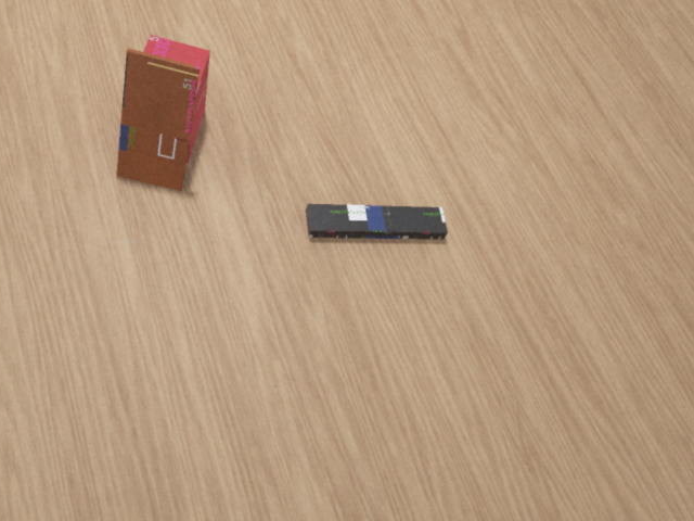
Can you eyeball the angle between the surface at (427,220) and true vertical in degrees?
90 deg
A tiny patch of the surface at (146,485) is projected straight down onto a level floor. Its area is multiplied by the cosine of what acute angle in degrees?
0 deg
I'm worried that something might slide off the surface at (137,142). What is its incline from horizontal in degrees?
69 deg
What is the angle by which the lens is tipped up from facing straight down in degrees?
34 deg
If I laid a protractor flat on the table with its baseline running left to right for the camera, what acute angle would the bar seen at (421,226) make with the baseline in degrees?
8 deg
